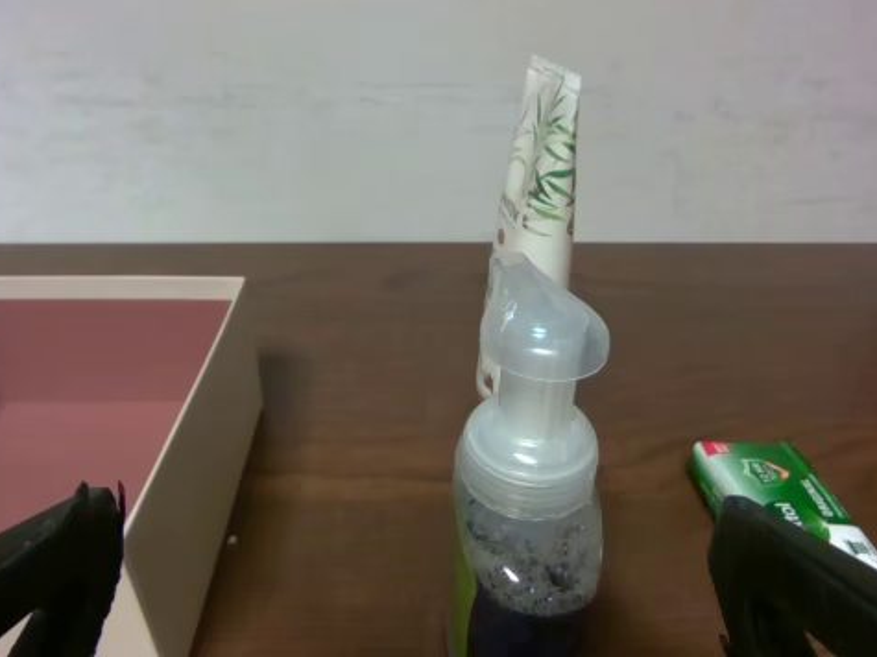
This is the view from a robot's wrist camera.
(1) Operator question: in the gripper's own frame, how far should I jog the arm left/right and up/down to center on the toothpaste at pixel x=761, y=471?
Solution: Aligning the claw with the toothpaste at pixel x=761, y=471 in the gripper's frame takes 17.5 centimeters to the right and 12.3 centimeters down.
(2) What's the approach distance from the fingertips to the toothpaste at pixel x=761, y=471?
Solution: 17.2 centimeters more.
